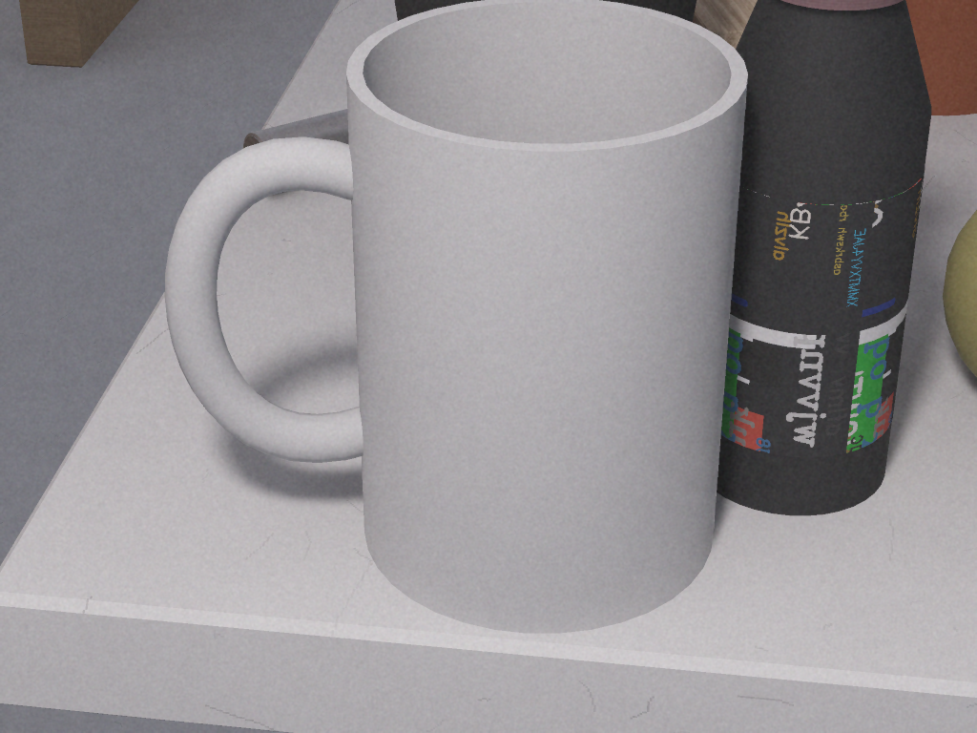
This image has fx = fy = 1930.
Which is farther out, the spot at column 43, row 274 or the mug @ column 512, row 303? the spot at column 43, row 274
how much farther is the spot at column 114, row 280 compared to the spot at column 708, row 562 1841 millimeters
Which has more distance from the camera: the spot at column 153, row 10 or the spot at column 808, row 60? the spot at column 153, row 10
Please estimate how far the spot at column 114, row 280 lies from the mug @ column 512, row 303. 1951 millimeters
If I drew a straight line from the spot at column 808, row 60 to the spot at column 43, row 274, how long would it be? 1973 millimeters
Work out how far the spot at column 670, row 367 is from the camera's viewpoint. 355 millimeters
